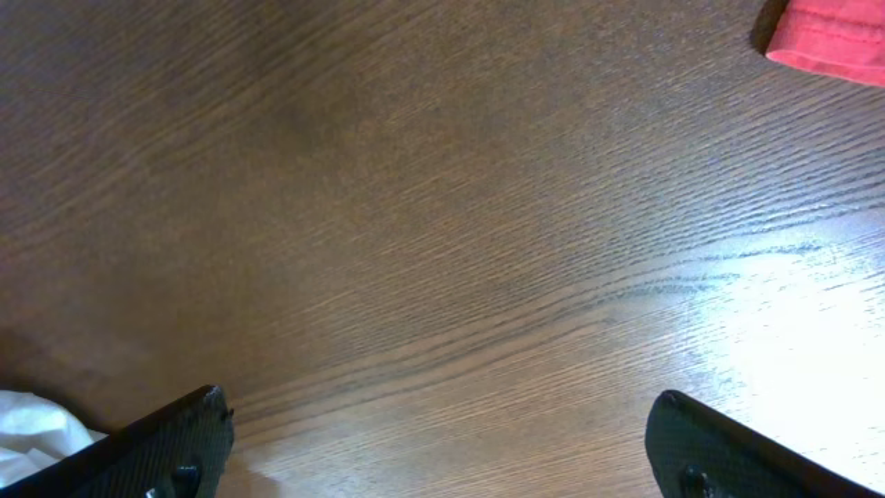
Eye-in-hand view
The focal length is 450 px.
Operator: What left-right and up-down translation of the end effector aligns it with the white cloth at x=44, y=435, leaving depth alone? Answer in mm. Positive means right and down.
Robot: (-274, +176)
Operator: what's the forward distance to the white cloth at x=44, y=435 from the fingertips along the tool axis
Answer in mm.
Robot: 153
